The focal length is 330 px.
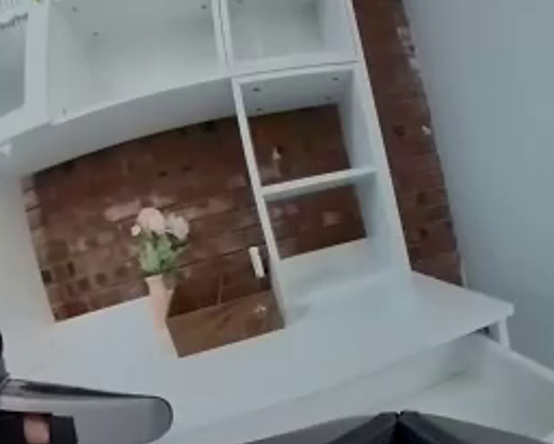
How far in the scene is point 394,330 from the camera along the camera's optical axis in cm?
40.7

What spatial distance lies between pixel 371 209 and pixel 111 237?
2.522 feet

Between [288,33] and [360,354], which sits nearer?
[360,354]

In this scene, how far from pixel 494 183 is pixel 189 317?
2.609 feet

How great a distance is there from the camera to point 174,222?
890 millimetres

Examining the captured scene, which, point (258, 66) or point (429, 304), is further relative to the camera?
point (258, 66)

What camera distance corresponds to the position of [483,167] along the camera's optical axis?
781mm

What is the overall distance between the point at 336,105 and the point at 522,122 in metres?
0.52

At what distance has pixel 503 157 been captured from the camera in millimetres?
688

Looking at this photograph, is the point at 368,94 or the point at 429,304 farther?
the point at 368,94

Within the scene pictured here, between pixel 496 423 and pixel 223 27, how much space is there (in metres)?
0.89

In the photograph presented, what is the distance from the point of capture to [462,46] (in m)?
0.76

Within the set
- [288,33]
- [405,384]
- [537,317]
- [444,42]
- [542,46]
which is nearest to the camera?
[405,384]

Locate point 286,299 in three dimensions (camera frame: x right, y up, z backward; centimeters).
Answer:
(1.6, -16.7, -70.8)

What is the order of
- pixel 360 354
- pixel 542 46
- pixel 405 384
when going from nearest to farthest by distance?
pixel 360 354 → pixel 405 384 → pixel 542 46

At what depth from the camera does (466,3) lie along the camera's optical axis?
0.69 meters

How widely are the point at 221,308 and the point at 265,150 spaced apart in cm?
58.0

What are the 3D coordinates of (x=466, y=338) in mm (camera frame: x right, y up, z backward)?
(274, -177, -410)

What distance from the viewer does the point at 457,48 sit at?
78.4 cm

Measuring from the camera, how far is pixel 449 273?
1.00 meters

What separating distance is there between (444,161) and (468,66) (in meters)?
0.33

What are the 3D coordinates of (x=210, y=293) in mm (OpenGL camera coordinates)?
(-134, -139, -668)

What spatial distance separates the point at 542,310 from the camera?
2.047 ft
